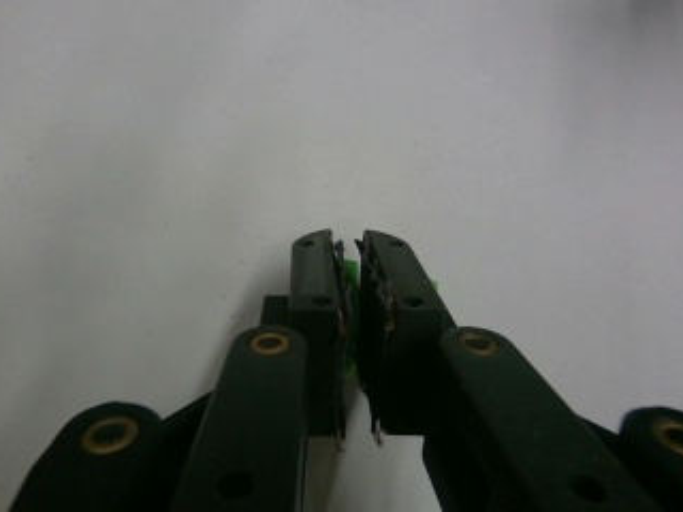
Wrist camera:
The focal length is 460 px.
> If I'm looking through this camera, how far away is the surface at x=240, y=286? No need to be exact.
roughly 11 cm
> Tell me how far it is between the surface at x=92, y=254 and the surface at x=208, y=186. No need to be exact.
roughly 3 cm
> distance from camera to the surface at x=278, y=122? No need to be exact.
roughly 13 cm
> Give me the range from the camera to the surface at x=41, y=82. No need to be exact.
roughly 12 cm
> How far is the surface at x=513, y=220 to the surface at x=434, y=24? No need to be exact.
roughly 8 cm
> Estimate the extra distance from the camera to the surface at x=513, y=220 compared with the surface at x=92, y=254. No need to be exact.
roughly 3 cm
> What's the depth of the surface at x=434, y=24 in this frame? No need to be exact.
roughly 16 cm
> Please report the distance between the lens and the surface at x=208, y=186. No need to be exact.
roughly 12 cm
